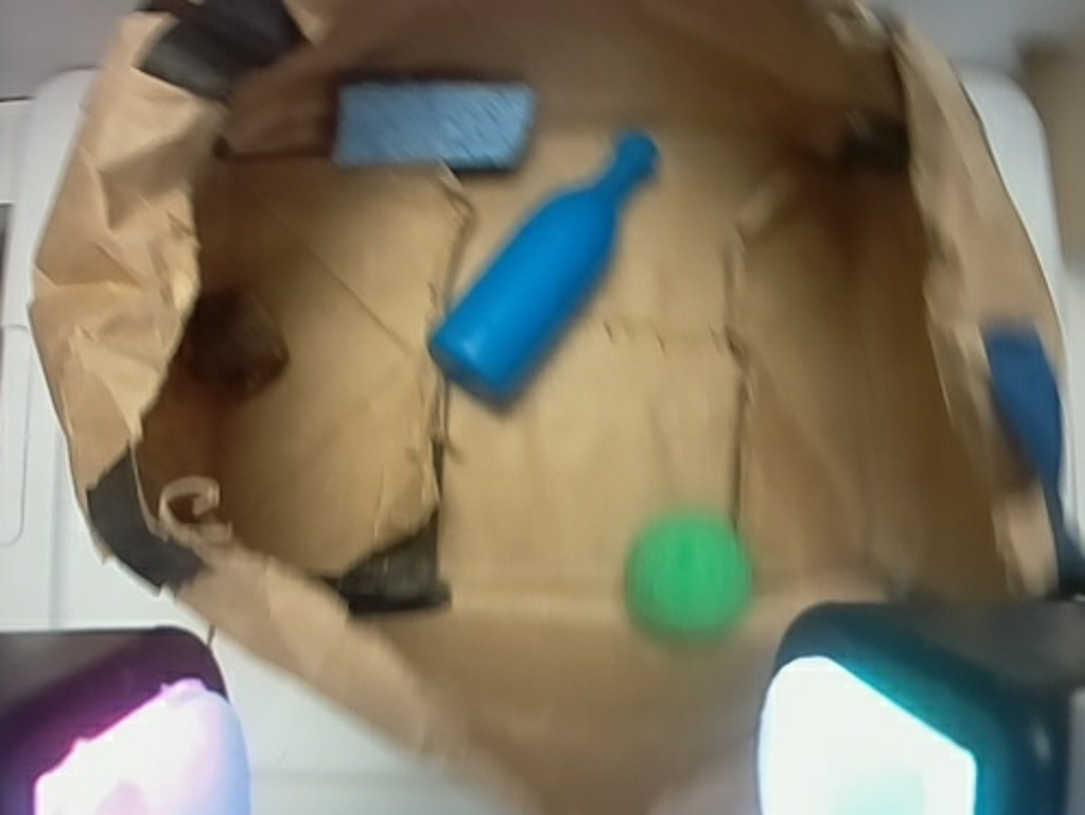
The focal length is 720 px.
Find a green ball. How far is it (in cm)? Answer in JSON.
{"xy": [689, 576], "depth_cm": 22.2}
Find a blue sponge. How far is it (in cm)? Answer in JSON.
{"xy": [436, 123], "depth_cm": 25.9}
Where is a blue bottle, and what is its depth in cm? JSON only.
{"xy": [537, 280], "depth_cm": 24.3}
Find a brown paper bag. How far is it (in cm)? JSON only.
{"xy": [112, 323], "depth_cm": 16.0}
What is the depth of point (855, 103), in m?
0.24
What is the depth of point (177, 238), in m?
0.17
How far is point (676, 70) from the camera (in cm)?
25.6
